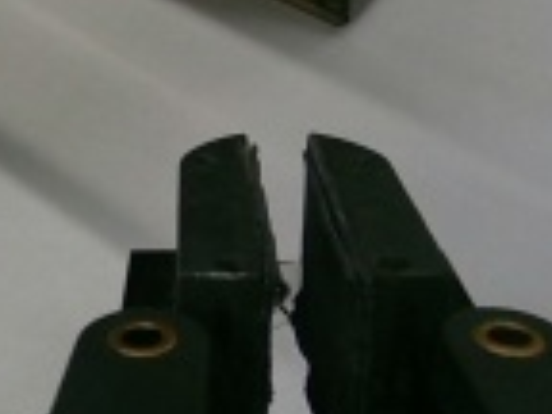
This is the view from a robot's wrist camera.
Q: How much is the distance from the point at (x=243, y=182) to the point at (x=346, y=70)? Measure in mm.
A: 119 mm
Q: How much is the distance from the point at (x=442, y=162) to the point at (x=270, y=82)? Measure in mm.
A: 47 mm
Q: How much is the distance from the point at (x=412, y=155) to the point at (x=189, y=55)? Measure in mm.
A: 63 mm
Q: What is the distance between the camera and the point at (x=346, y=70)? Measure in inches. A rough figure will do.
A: 8 in
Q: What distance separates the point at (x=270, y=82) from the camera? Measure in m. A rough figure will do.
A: 0.21 m
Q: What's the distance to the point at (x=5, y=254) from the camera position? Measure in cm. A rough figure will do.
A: 19 cm
